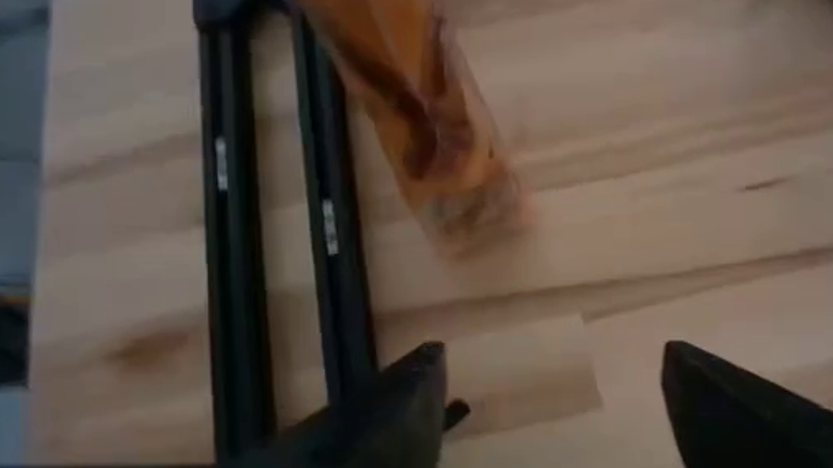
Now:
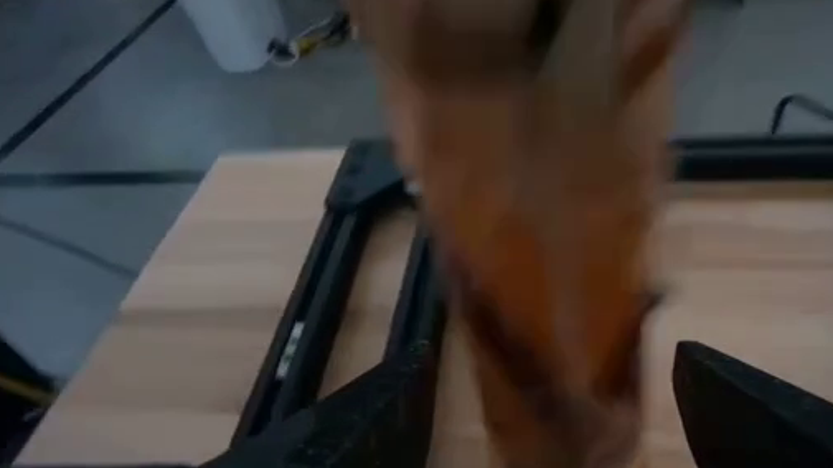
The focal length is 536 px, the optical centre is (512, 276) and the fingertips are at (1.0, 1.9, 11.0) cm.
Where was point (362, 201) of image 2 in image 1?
[230, 16]
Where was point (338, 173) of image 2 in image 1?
out of view
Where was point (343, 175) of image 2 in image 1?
out of view
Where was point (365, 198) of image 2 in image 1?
[232, 11]
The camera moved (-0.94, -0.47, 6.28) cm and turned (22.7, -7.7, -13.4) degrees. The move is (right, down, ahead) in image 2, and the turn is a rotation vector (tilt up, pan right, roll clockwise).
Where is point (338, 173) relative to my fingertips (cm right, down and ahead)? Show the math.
Match in image 1: out of view, so can't triangulate
Depth: about 30.7 cm
Right of the camera = (x - centre x) * depth / focal length = (338 - 512) * 30.7 / 536 = -10.0 cm
Down from the camera = (y - centre y) * depth / focal length = (173 - 276) * 30.7 / 536 = -5.9 cm
Offset = (right, down, depth) - fingertips = (-10.0, -5.9, 30.7) - (1.0, 1.9, 11.0) = (-11.0, -7.8, 19.7) cm
Would the fingertips close on that exact spot? no
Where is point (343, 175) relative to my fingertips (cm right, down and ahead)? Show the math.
Match in image 1: out of view, so can't triangulate
Depth: about 30.5 cm
Right of the camera = (x - centre x) * depth / focal length = (343 - 512) * 30.5 / 536 = -9.6 cm
Down from the camera = (y - centre y) * depth / focal length = (175 - 276) * 30.5 / 536 = -5.7 cm
Offset = (right, down, depth) - fingertips = (-9.6, -5.7, 30.5) - (1.0, 1.9, 11.0) = (-10.6, -7.6, 19.5) cm
Would the fingertips close on that exact spot? no
